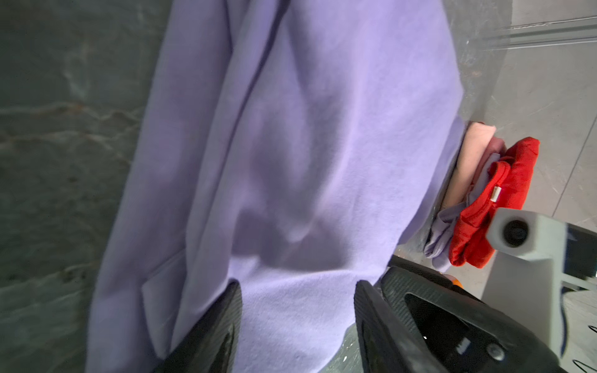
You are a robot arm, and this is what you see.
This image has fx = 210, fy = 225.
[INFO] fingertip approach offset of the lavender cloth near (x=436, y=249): 25 cm
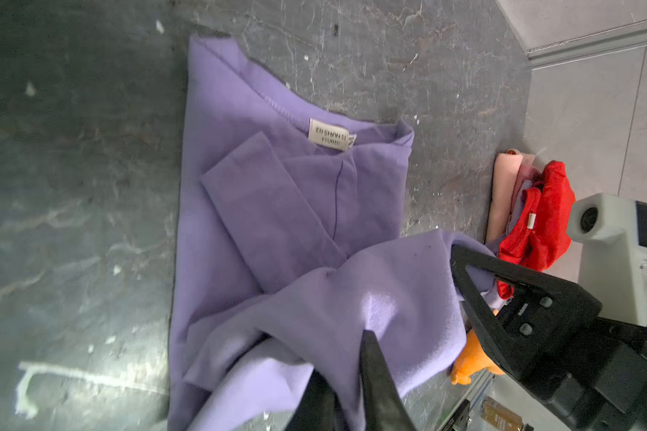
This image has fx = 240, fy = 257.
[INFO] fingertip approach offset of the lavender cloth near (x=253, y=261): 7 cm
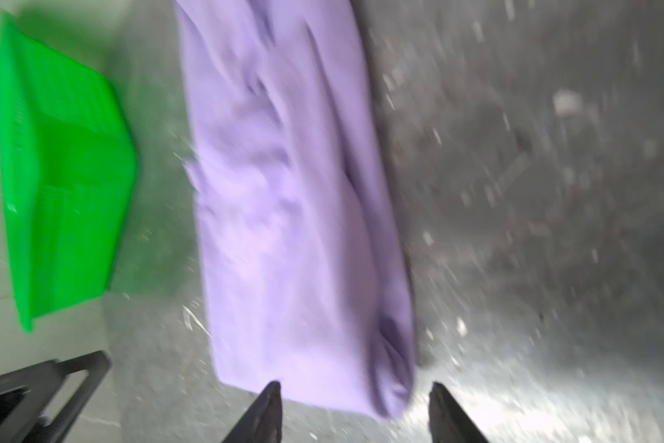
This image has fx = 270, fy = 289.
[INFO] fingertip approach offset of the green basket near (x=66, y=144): 25 cm
